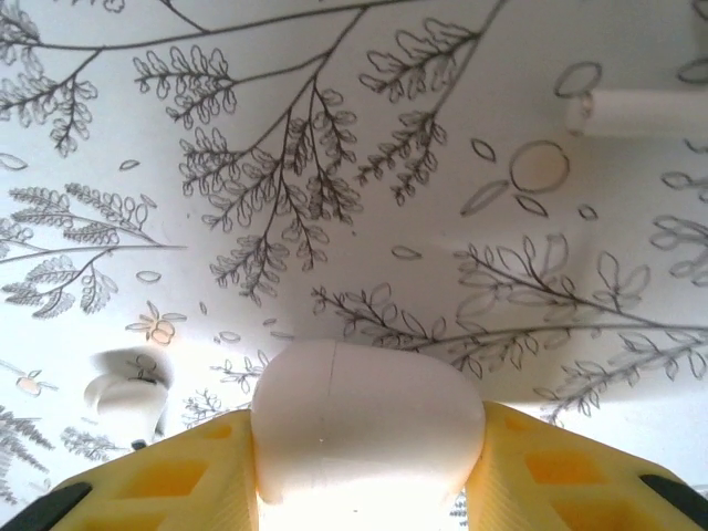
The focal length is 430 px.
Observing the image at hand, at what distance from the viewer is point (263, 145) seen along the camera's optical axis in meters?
0.079

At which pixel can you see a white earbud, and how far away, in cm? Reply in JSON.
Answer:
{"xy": [127, 399], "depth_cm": 11.7}

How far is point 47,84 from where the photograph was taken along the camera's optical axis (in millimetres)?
81

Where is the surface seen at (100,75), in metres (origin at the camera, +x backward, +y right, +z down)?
(-0.078, -0.047, -0.035)

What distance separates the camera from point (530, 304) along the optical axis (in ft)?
0.275

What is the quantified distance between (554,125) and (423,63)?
0.023 meters

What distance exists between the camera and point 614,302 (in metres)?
0.080

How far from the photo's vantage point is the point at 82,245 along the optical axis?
0.330 ft

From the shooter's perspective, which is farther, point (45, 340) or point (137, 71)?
point (45, 340)

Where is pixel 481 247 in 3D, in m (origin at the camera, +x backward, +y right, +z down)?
(-0.080, 0.023, -0.003)

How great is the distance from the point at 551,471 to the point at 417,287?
0.040 m

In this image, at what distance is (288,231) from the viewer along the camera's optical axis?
0.286ft

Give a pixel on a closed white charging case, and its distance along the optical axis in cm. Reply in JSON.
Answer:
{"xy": [365, 425], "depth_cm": 7.9}

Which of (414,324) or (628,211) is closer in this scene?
(628,211)

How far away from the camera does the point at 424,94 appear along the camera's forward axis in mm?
69

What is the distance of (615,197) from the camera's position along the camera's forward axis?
0.231 feet
